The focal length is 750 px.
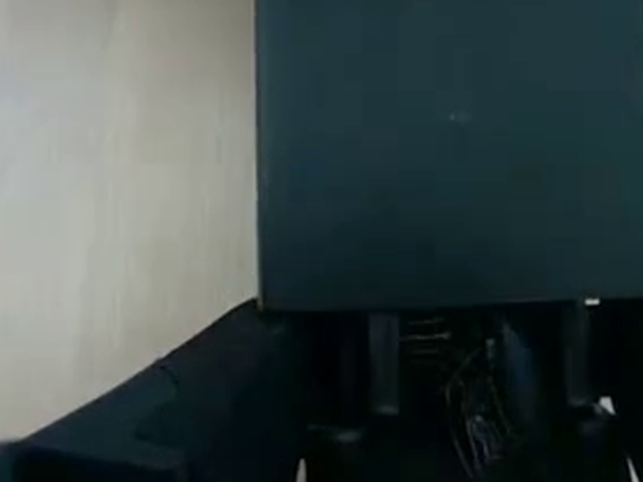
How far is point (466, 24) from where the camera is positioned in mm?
87

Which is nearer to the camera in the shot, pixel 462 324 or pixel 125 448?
pixel 125 448

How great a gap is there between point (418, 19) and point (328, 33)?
11 mm

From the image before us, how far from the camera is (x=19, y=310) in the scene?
5.00 inches

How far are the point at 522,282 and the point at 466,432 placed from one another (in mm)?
22

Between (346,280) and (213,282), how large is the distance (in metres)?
0.05

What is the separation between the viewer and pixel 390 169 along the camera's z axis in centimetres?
8.5

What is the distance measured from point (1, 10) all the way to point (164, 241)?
0.05 metres

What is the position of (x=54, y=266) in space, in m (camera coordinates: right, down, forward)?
(-0.044, 0.004, 0.128)

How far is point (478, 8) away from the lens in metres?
0.09

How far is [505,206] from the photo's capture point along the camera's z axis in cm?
8.4

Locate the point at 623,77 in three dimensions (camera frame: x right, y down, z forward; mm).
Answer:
(36, -19, 85)

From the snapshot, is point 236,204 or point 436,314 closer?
point 436,314

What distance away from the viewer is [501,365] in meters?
0.09

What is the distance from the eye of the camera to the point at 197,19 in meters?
0.14

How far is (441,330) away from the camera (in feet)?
0.30

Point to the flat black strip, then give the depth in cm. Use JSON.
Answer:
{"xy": [459, 33], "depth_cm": 8.6}
